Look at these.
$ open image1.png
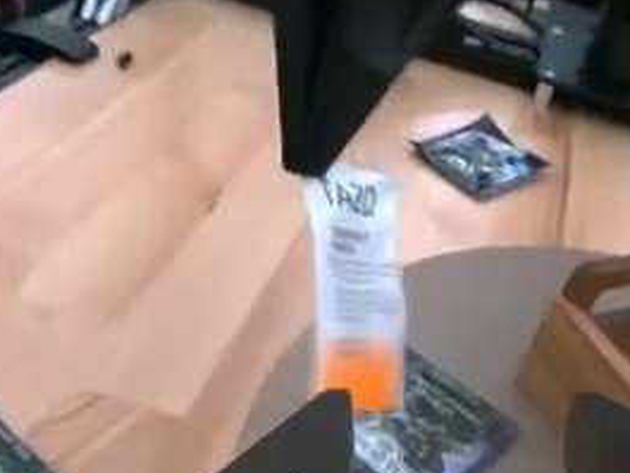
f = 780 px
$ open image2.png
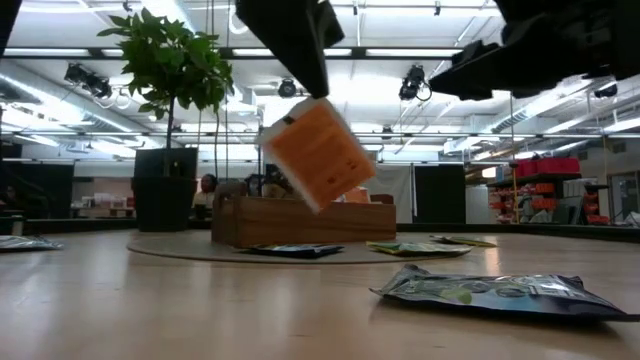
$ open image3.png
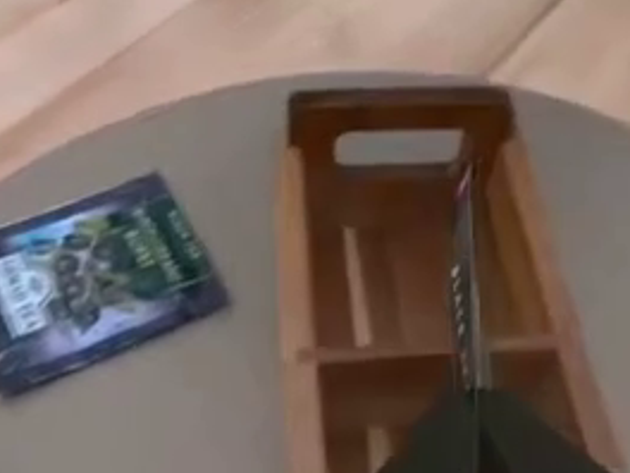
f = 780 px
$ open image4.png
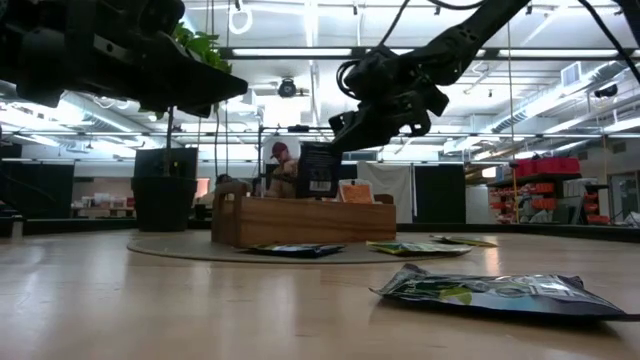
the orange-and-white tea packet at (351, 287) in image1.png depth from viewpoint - 23 cm
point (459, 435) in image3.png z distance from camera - 9 cm
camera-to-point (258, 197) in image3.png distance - 29 cm
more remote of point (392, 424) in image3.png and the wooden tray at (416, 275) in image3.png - The wooden tray at (416, 275) in image3.png
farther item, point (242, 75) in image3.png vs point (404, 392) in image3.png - Point (242, 75) in image3.png
